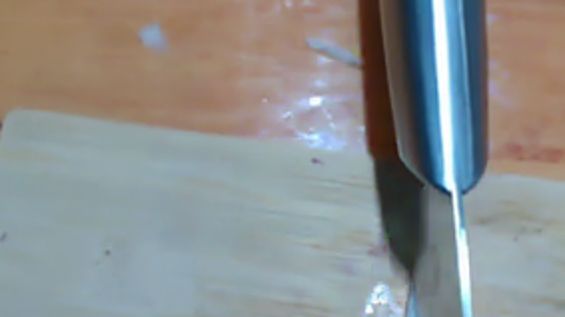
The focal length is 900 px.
sensor-to-surface at <294, 24> distance	0.298 m.
the knife near <430, 2> distance to camera	0.182 m.
range to the surface at <490, 220>	0.264 m.
Distance (the surface at <406, 188>, the knife near <430, 2>)	0.096 m.
less depth (the surface at <462, 46> vs the surface at <228, 172>)	The surface at <462, 46>.
